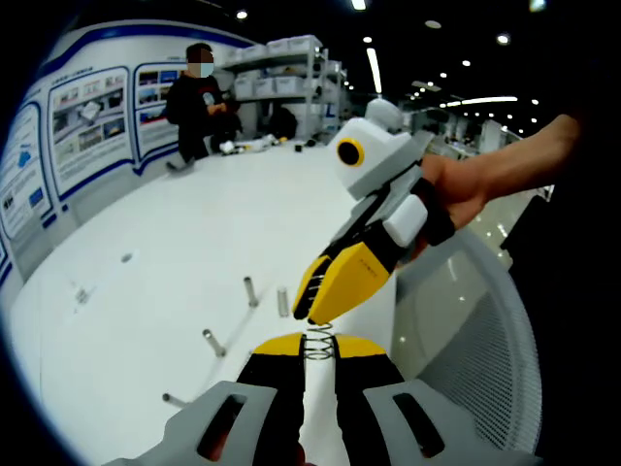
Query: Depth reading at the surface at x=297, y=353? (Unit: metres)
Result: 0.08 metres
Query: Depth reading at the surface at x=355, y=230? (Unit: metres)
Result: 0.16 metres
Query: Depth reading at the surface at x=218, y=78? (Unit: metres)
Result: 2.02 metres
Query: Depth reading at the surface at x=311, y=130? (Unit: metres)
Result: 2.16 metres
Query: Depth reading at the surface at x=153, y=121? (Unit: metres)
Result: 1.45 metres
